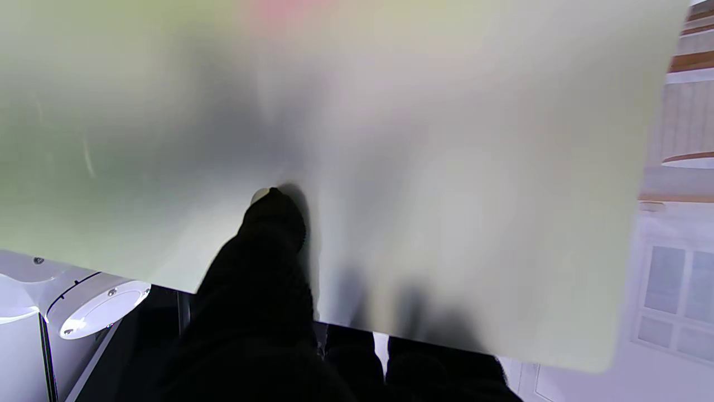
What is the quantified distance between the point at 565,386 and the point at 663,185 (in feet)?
1.172

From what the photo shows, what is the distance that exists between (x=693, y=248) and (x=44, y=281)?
746 millimetres

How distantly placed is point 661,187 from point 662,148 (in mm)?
58

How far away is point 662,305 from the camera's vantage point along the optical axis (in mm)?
440

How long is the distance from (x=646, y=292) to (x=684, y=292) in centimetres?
4.2

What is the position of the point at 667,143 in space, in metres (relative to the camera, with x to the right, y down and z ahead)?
(0.466, -0.103, 0.440)

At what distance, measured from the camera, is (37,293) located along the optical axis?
240mm

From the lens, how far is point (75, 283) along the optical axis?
0.799 feet

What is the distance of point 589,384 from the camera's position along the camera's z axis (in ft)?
1.605

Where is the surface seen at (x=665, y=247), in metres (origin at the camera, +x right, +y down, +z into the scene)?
(0.467, 0.050, 0.443)

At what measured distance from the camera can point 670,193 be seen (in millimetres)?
441

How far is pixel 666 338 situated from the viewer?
1.411 ft

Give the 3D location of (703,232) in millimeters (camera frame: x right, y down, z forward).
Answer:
(489, 26, 412)

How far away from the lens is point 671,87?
0.430m

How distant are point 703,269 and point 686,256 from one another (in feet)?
0.078

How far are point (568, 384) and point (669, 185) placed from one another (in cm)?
35.4

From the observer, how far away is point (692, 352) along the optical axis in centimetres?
40.7

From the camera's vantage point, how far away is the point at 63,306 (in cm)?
23.7
